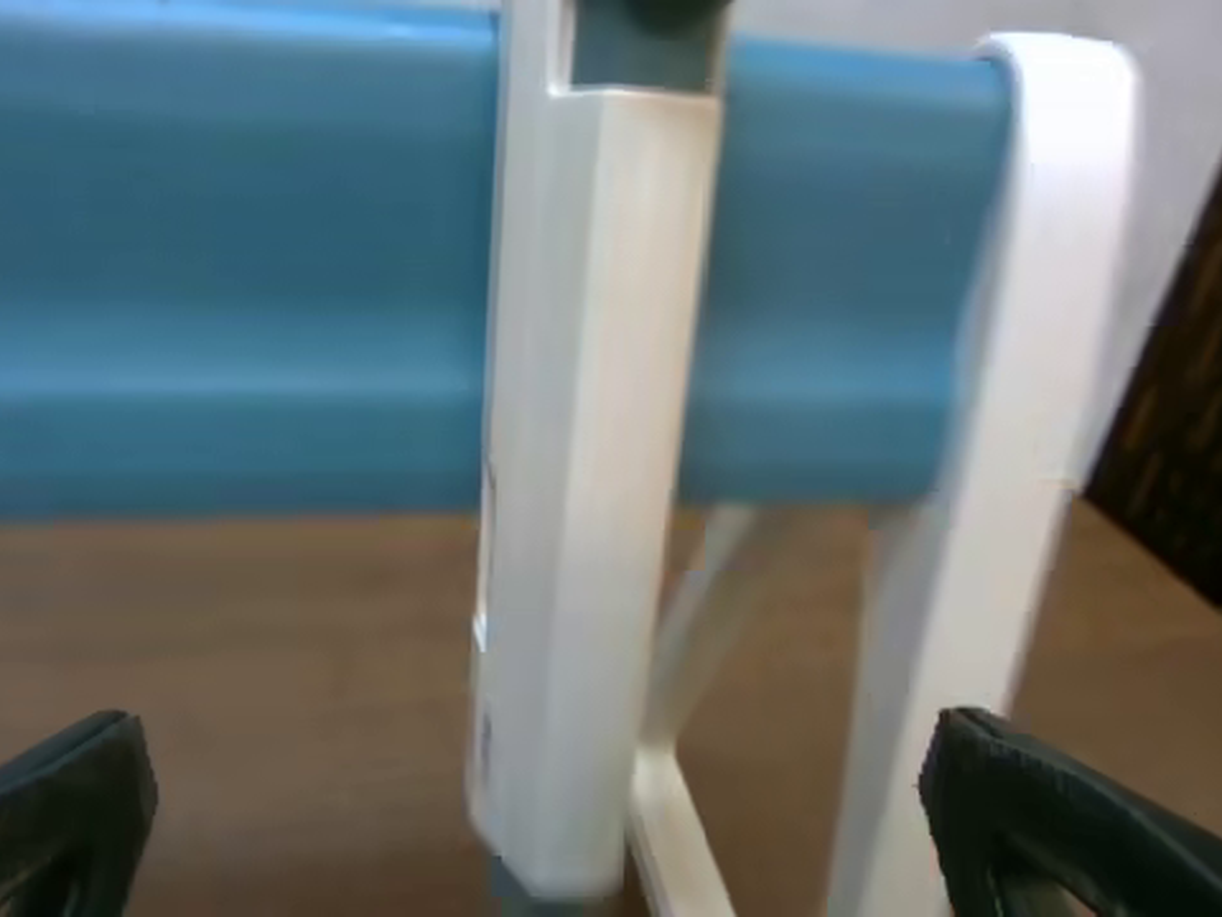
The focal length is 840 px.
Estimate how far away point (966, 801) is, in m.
0.090
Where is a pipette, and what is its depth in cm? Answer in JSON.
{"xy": [581, 383], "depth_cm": 12.5}
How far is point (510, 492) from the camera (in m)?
0.136
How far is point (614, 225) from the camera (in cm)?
11.8
